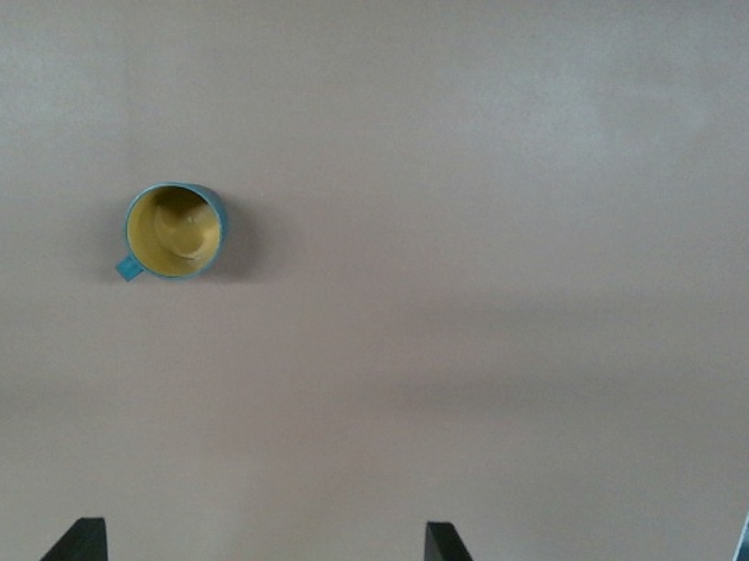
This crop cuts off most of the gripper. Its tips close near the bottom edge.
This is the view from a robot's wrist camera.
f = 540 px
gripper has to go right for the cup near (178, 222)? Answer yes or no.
No.
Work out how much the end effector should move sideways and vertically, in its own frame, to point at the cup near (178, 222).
Left by 0.115 metres, up by 0.130 metres.
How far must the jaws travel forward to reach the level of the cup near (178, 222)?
0.400 metres.
